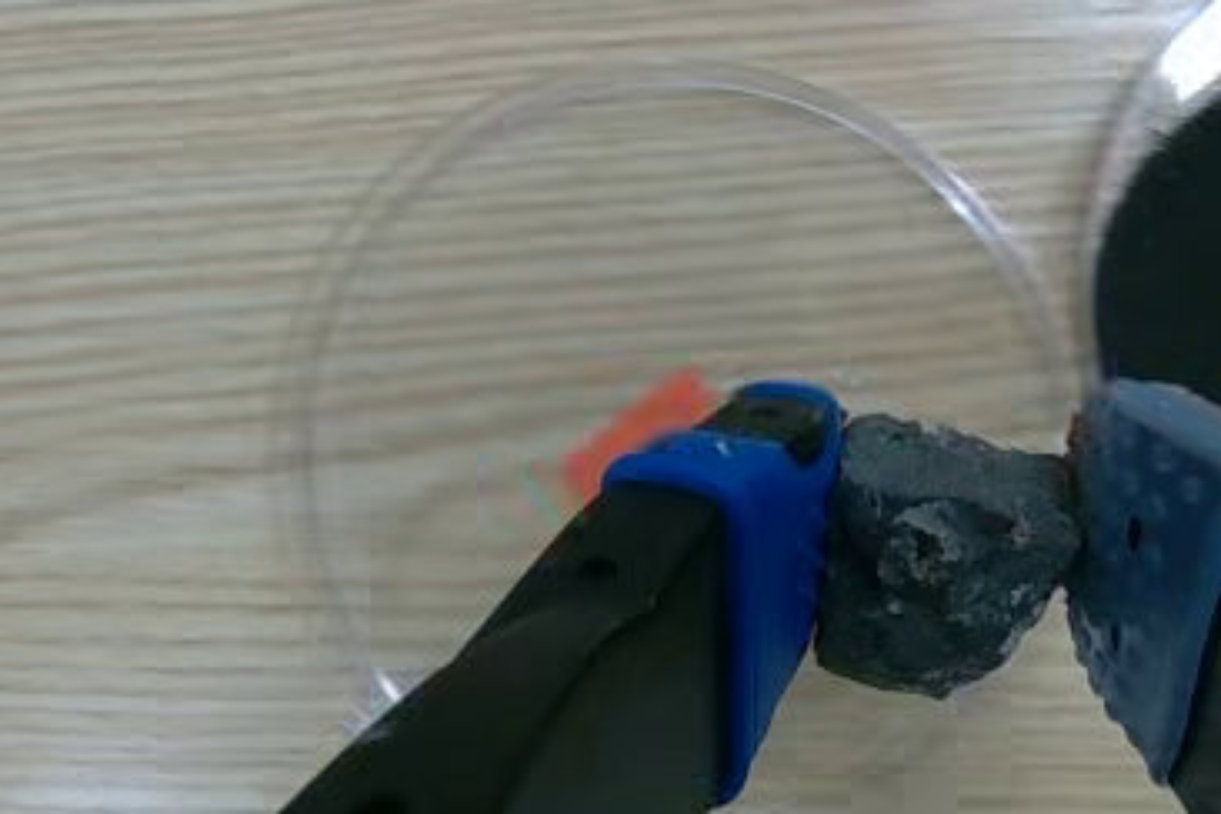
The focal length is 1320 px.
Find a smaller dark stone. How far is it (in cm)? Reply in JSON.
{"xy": [949, 532], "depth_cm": 12.7}
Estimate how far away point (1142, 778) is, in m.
0.162
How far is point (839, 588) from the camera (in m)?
0.136
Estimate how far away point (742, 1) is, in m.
0.159
